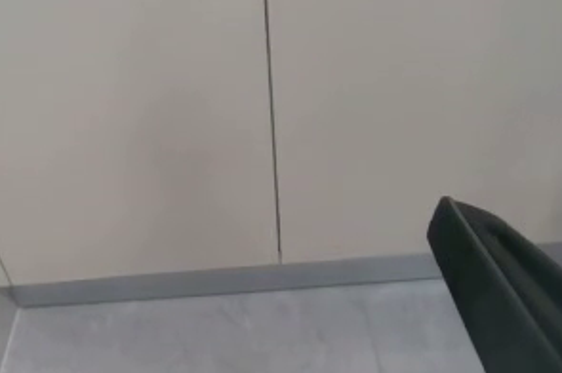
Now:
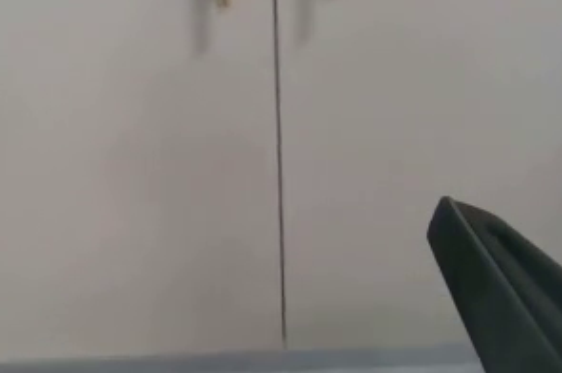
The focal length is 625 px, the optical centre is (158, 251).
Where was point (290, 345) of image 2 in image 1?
[284, 258]
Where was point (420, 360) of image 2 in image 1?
[403, 278]
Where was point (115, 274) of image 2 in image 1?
[131, 193]
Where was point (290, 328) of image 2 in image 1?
[285, 242]
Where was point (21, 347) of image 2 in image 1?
[48, 267]
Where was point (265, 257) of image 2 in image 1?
[261, 173]
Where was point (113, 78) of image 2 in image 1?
[129, 9]
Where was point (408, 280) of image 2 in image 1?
[386, 192]
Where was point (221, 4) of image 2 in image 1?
out of view
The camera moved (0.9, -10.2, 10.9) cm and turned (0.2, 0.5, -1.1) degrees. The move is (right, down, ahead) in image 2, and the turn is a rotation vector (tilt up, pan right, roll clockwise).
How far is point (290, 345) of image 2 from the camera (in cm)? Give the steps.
Match in image 1: (284, 258)
Lens distortion: small
With the camera's turn undone = (284, 258) rotated by (-0.2, -0.5, 1.1) degrees = (278, 263)
Parallax in y = 263 − 345 = -82 px
Pixels from centre = 263 − 251 = 12 px
Depth = (focal length × move down − pixels from centre × move ahead) ÷ parallax = (625 × (-10.2) − 12 × 10.9) ÷ (-82) = (-6375 − 130.8) ÷ (-82) = -6505.8 ÷ (-82) = 79.3 cm
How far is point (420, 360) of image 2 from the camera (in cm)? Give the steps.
Match in image 1: (403, 278)
Lens distortion: small
With the camera's turn undone = (403, 278) rotated by (-0.2, -0.5, 1.1) degrees = (396, 285)
Parallax in y = 285 − 360 = -75 px
Pixels from centre = 285 − 251 = 34 px
Depth = (focal length × move down − pixels from centre × move ahead) ÷ parallax = (625 × (-10.2) − 34 × 10.9) ÷ (-75) = (-6375 − 370.6) ÷ (-75) = -6745.6 ÷ (-75) = 89.9 cm
